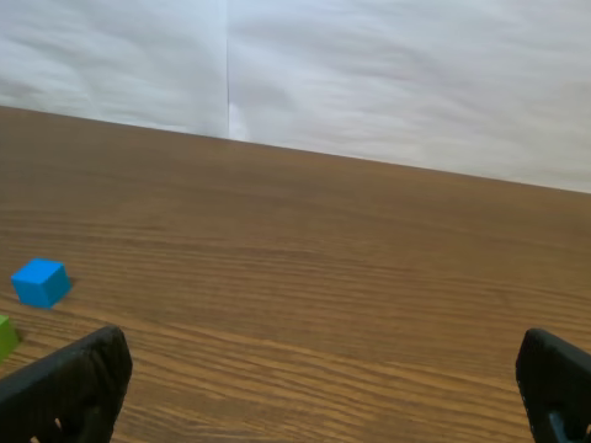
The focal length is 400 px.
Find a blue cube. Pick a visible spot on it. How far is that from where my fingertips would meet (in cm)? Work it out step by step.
Where the fingertips would meet: pixel (323, 349), depth ≈ 9.9 cm
Blue cube: pixel (41, 282), depth ≈ 31.1 cm
Ahead = object depth - fingertip depth = 31.1 - 9.9 = 21.2 cm
Right of the fingertips ≈ -21.8 cm
Down from the fingertips ≈ 1.4 cm
Distance = sqrt(ahead^2 + right^2 + down^2) = sqrt(21.2^2 + (-21.8)^2 + 1.4^2) = 30.4 cm
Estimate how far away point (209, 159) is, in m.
0.580
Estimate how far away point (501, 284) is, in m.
0.405
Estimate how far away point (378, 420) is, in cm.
26.9
